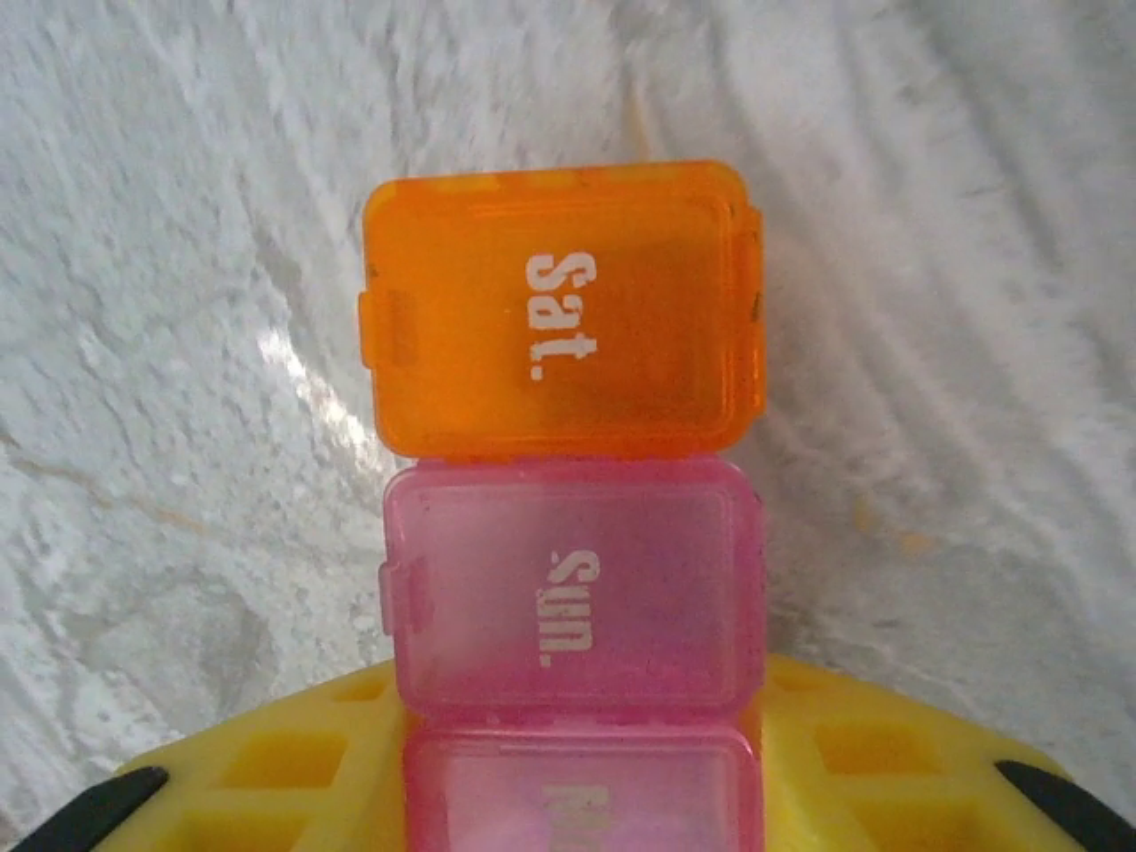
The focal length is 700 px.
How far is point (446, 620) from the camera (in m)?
0.074
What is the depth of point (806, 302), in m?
0.092
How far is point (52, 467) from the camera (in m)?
0.116
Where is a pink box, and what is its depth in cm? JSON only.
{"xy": [572, 583], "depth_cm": 7.2}
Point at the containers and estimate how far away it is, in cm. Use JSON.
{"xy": [568, 533], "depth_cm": 7.1}
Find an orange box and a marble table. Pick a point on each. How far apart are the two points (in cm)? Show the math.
Orange box: pixel (565, 306), depth ≈ 6.8 cm
Marble table: pixel (941, 355), depth ≈ 9.0 cm
Gap in the image plane ≈ 4.9 cm
Depth gap = 9.0 − 6.8 = 2.2 cm
Total distance = √(gap in the image plane² + depth gap²) = √(4.9² + 2.2²) = 5.4 cm
